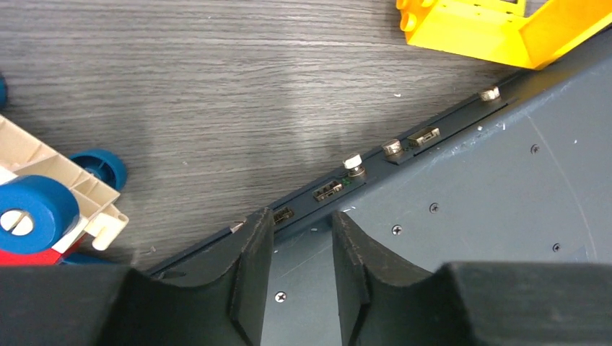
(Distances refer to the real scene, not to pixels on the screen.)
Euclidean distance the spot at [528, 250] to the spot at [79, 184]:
24.2 centimeters
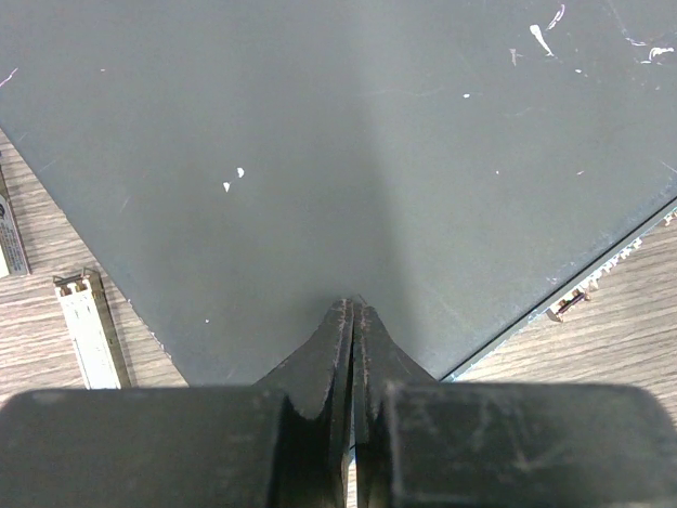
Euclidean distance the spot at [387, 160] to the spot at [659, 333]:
14.3 centimeters
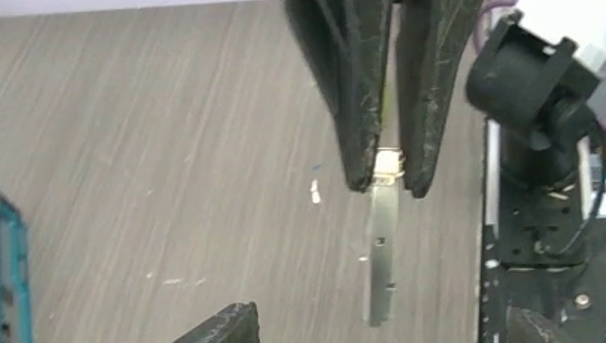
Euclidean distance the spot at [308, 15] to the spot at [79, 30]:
69.2 centimeters
